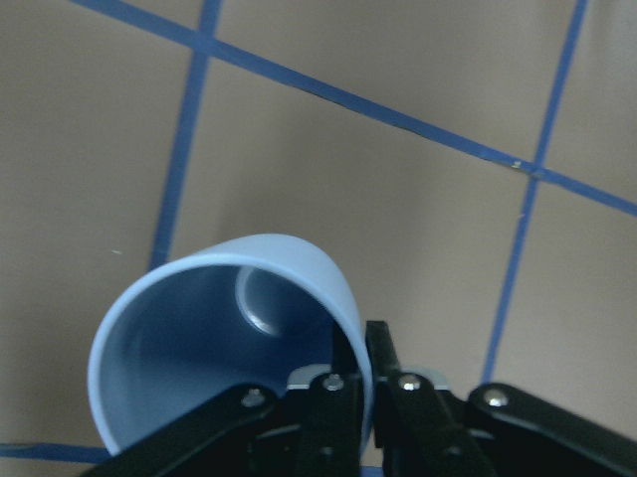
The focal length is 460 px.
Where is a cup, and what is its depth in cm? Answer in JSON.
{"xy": [244, 310], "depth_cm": 22.8}
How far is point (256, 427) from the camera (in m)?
0.099
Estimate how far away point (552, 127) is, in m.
0.358
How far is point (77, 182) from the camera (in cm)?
23.8
